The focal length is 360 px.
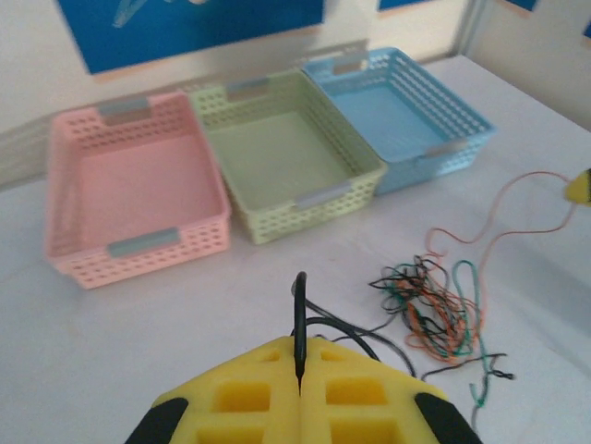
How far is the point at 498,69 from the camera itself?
0.841 meters

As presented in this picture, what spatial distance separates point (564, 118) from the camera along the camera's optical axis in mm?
715

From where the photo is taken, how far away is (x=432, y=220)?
1.783 feet

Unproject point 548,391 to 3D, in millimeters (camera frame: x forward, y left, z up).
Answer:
(394, -276, -186)

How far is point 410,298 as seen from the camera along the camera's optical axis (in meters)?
0.443

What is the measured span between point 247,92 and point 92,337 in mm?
445

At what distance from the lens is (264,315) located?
44.5 centimetres

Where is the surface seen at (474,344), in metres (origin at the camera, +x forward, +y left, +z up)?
(0.425, -0.210, -0.145)

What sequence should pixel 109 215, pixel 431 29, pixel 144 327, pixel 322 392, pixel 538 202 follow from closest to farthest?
pixel 322 392 → pixel 144 327 → pixel 109 215 → pixel 538 202 → pixel 431 29

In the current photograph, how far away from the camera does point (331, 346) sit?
0.277 feet

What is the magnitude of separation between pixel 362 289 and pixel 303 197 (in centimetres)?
14.1

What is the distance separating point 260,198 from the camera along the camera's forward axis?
0.559 meters

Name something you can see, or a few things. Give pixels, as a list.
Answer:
- black cable [298,301]

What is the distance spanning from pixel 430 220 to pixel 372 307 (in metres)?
0.176

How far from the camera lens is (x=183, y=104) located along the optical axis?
0.604 meters

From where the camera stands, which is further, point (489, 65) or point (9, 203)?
point (489, 65)

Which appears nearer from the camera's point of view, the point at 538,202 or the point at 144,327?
the point at 144,327

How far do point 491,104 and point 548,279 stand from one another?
0.412 m
